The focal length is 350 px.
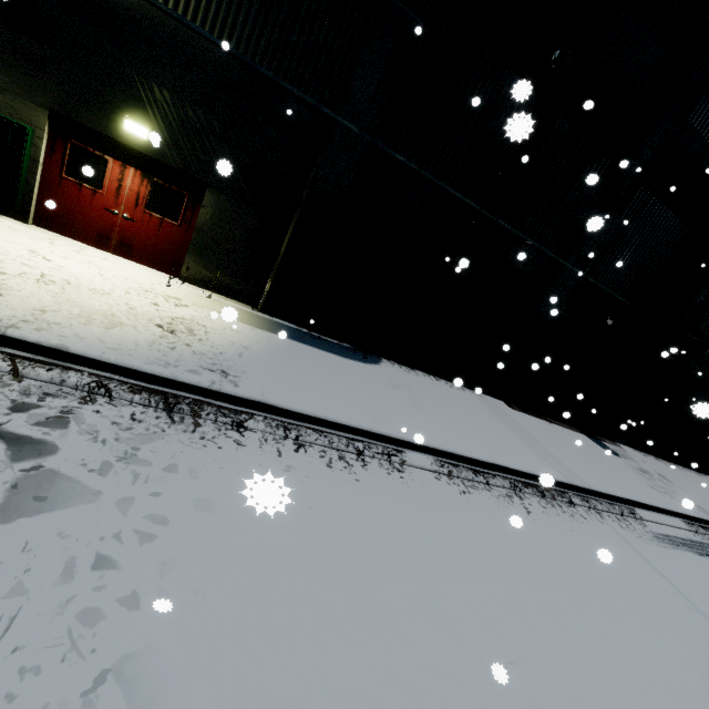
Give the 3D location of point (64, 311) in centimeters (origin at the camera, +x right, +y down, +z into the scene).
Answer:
(-422, -62, 517)

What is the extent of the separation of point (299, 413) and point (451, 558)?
9.57 ft

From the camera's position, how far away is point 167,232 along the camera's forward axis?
8336 millimetres

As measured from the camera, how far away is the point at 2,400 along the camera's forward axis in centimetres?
364

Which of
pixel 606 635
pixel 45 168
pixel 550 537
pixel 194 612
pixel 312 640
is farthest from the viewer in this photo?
pixel 45 168

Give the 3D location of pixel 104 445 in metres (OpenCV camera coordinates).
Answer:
(-2.61, 0.96, 3.71)

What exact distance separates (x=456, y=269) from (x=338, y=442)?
3466mm

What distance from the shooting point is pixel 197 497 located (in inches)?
144

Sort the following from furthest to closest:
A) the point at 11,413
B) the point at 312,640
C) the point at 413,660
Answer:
the point at 11,413 > the point at 413,660 > the point at 312,640

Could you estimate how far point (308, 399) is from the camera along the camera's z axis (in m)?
6.14

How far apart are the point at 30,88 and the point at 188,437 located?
7.67 meters

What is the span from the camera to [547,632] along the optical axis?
4.17m

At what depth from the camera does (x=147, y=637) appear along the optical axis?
2.45 meters

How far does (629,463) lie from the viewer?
13.0 m

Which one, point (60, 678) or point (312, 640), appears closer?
point (60, 678)

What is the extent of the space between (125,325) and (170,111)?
491cm

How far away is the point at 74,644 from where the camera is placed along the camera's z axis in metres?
2.26

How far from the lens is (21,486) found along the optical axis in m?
2.98

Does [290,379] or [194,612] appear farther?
[290,379]

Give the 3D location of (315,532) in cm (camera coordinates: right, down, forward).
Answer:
(-44, 198, 395)

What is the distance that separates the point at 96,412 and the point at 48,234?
5.95m

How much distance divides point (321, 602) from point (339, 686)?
0.63 m

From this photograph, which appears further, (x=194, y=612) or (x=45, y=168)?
(x=45, y=168)
